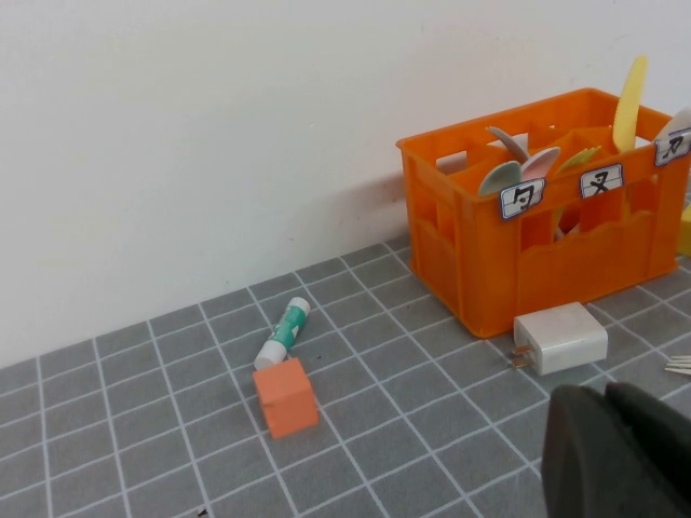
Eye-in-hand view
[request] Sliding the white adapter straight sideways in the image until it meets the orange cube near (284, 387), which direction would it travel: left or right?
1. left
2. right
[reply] 1
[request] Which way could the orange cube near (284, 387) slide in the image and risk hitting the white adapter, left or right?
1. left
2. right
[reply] 2
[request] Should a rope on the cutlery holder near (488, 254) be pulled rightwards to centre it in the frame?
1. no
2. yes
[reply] 1
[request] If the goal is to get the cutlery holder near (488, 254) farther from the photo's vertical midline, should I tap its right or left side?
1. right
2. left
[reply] 2
